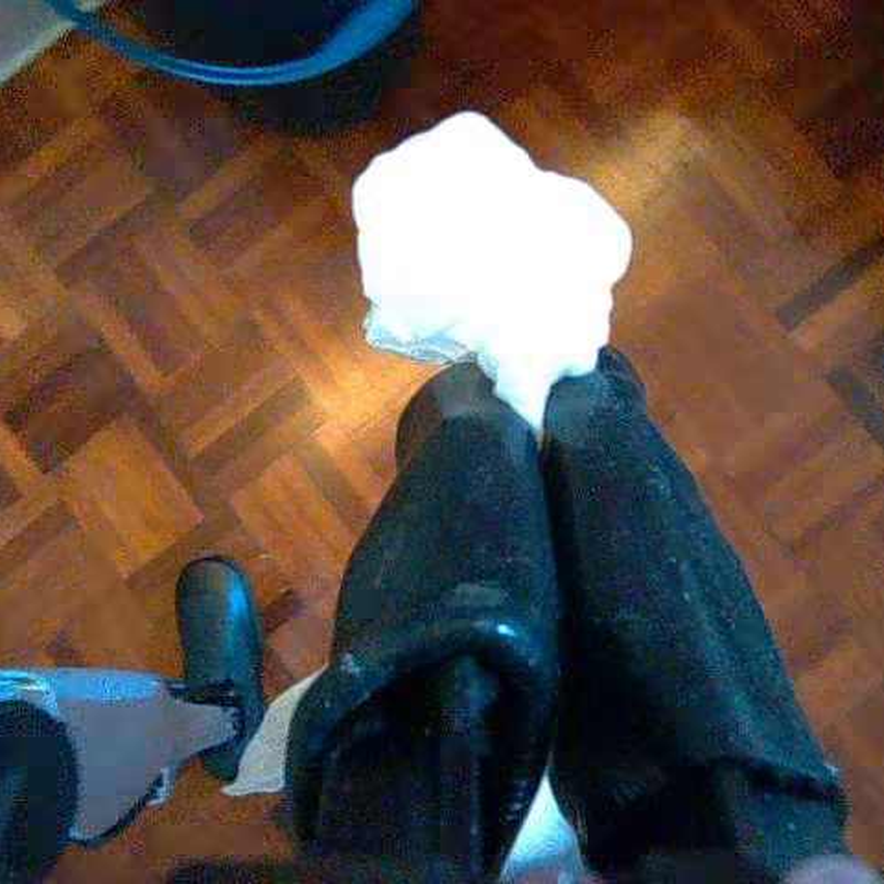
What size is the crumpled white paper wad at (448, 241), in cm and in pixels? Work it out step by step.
True span ≈ 3.7 cm
Opposite edges: (351, 192), (611, 324)
Span in the image = sqrt((611 - 351)^2 + (324 - 192)^2) = 292 px
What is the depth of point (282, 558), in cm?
67.3
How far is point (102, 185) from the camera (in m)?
0.701
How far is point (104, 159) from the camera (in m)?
0.702
